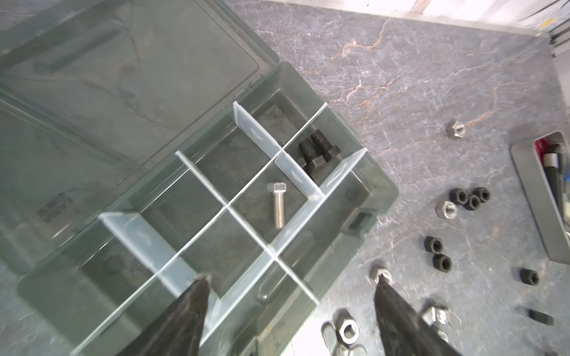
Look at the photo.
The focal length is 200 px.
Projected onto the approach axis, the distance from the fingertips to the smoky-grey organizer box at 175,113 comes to 178 mm.
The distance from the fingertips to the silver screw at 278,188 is 136 mm.
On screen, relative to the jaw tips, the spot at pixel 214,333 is lower.
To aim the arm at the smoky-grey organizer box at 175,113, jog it 132 mm left and 45 mm up.
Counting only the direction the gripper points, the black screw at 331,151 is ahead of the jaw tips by 169 mm.
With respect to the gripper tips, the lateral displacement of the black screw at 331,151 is 52 mm right.
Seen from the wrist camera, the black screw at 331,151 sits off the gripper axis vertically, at 3 mm up.
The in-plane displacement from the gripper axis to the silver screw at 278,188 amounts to 13 mm left and 25 mm down.
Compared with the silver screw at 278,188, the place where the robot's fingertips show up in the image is lower.
